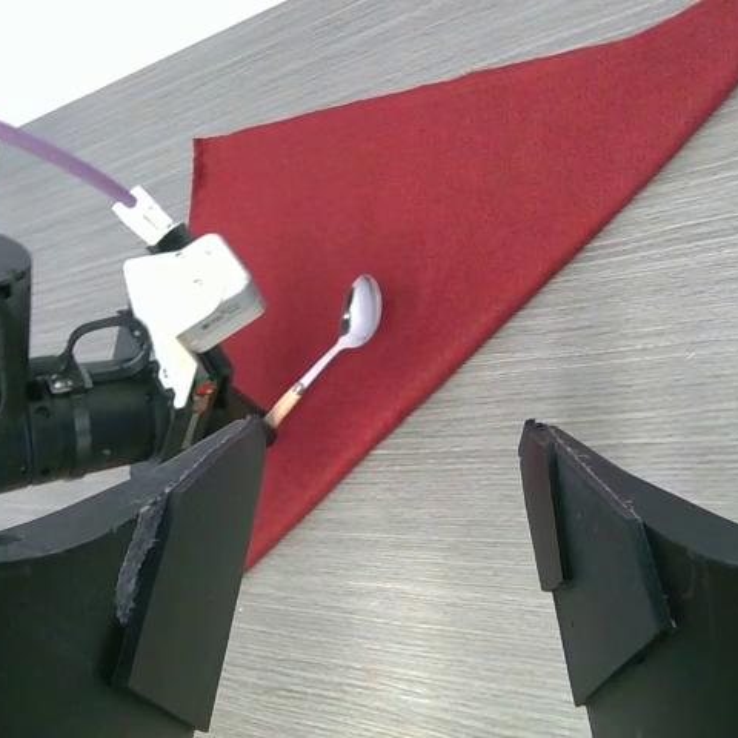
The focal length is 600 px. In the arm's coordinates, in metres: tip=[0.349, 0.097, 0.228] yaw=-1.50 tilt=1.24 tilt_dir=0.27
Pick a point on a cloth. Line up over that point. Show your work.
Cloth: pixel (457, 191)
Going straight down, the gripper lands at: (589, 508)
Error right in the image: about -0.067 m
Error up in the image: about 0.212 m
Image right, in the arm's axes = (cos(yaw), sin(yaw)) = (cos(-1.50), sin(-1.50)) = (0.071, -0.997)
Image up, in the arm's axes = (-sin(yaw), cos(yaw)) = (0.997, 0.071)
Move = error right * image right + error up * image up = -0.067 * (0.071, -0.997) + 0.212 * (0.997, 0.071) = (0.207, 0.082) m
New position = tip + move = (0.349, 0.097) + (0.207, 0.082) = (0.556, 0.179) m
Distance to move = sqrt(0.207^2 + 0.082^2) = 0.223 m
Already lined up (within 0.02 m)? 0.223 >= 0.02, so no
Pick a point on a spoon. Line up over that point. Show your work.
Spoon: pixel (362, 311)
Going straight down, the gripper lands at: (589, 508)
Error right in the image: about -0.118 m
Error up in the image: about 0.121 m
Image right, in the arm's axes = (cos(yaw), sin(yaw)) = (cos(-1.50), sin(-1.50)) = (0.071, -0.997)
Image up, in the arm's axes = (-sin(yaw), cos(yaw)) = (0.997, 0.071)
Move = error right * image right + error up * image up = -0.118 * (0.071, -0.997) + 0.121 * (0.997, 0.071) = (0.112, 0.126) m
New position = tip + move = (0.349, 0.097) + (0.112, 0.126) = (0.461, 0.223) m
Distance to move = sqrt(0.112^2 + 0.126^2) = 0.169 m
Already lined up (within 0.02 m)? 0.169 >= 0.02, so no
